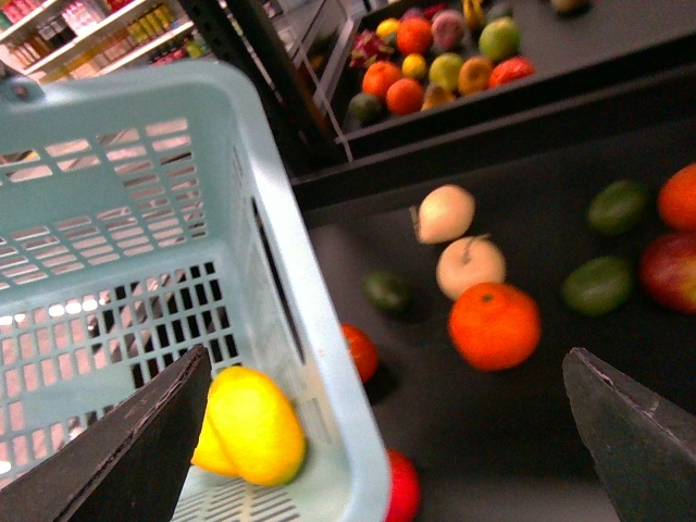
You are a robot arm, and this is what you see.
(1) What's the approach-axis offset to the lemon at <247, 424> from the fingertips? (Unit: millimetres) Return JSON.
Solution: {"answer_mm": 116}
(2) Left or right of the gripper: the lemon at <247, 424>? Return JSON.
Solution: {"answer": "left"}
